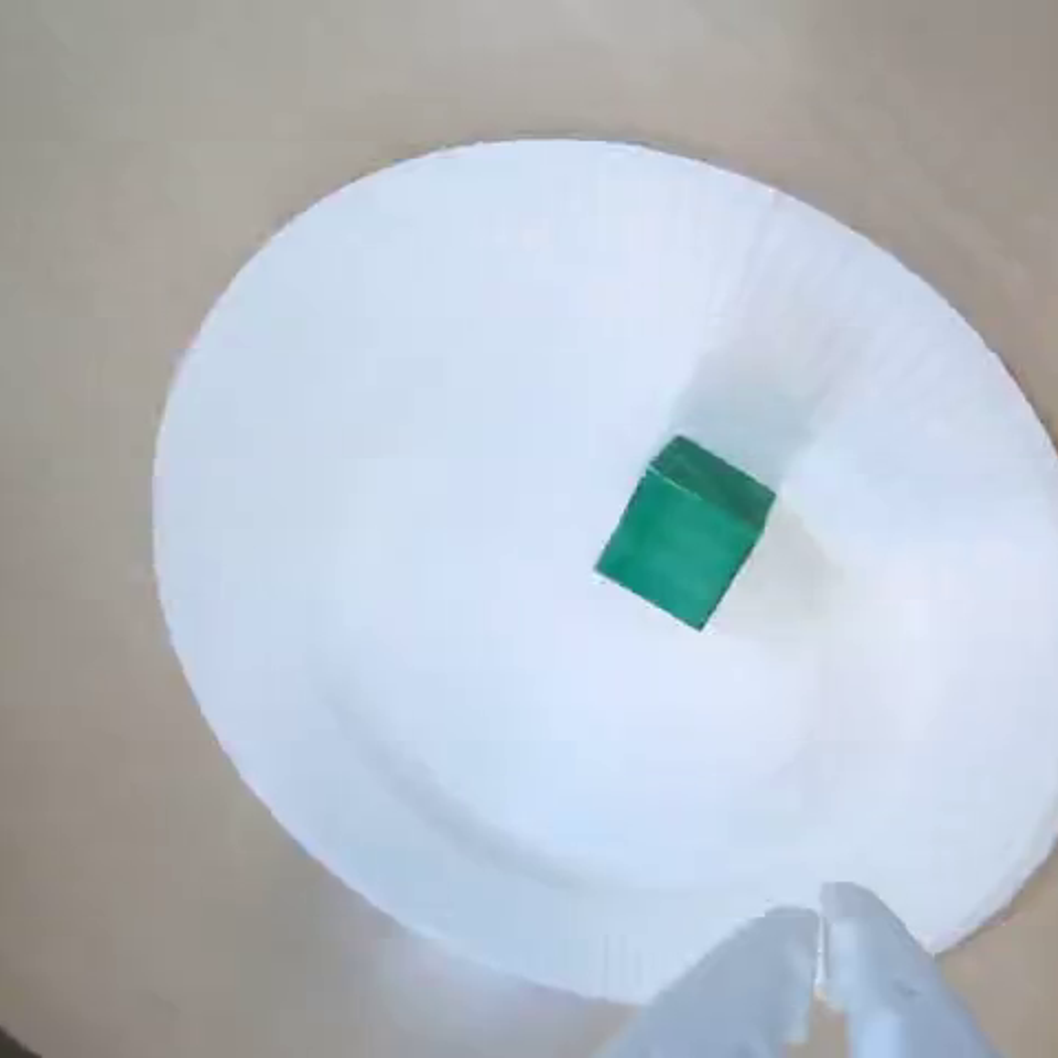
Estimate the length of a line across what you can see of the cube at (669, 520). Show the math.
True size ≈ 1.9 cm
Endpoints: (631, 498), (741, 563)
Size in pixels = √((741 − 631)² + (563 − 498)²) = 128 px
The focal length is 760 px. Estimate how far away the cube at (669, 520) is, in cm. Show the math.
Depth = focal length × true size ÷ size in pixels = 760 × 1.9 ÷ 128 = 11.3 cm
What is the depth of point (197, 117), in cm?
11.3
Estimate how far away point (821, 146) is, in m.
0.10
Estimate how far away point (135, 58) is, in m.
0.11
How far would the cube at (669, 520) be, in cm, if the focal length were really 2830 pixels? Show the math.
Depth = focal length × true size ÷ size in pixels = 2830 × 1.9 ÷ 128 = 42.0 cm
